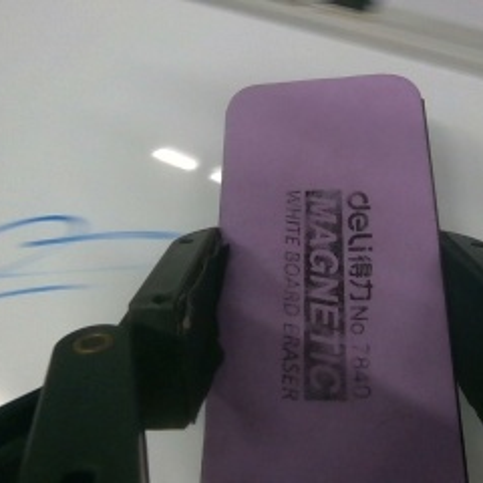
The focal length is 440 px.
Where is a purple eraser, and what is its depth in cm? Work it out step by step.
Position in the image: (333, 405)
Opposite edges: (226, 279), (441, 279)
Size in pixels = 441 - 226 = 215 px
Physical size: about 4.1 cm
Distance from the camera = focal length * physical size / size in pixels = 440 * 4.1 / 215 = 8.4 cm
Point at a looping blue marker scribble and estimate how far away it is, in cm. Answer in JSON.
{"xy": [37, 248], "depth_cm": 13.9}
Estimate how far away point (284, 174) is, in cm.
9.2
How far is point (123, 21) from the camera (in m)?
0.167
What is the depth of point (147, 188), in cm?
14.2
